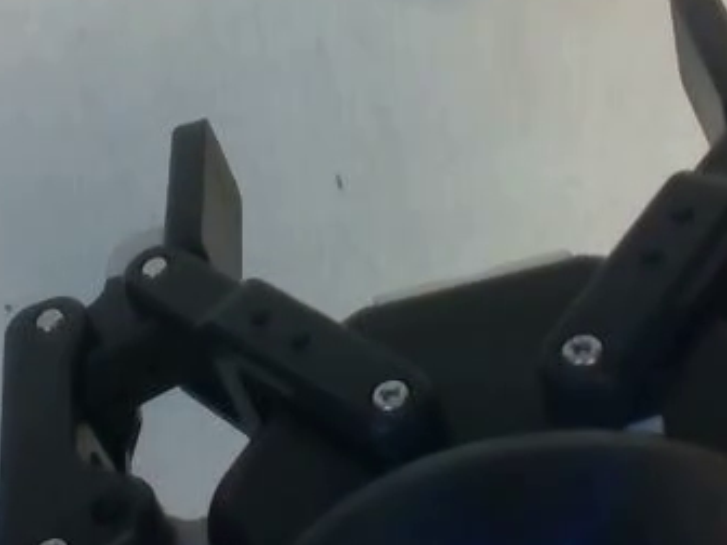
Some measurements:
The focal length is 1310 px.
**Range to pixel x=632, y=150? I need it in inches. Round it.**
16 inches

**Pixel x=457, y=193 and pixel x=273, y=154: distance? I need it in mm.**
57 millimeters

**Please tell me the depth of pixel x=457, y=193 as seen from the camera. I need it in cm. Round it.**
40 centimeters

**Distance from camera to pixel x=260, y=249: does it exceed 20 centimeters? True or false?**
true

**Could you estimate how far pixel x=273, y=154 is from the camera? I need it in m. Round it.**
0.39 meters

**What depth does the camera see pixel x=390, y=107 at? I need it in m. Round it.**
0.38 meters

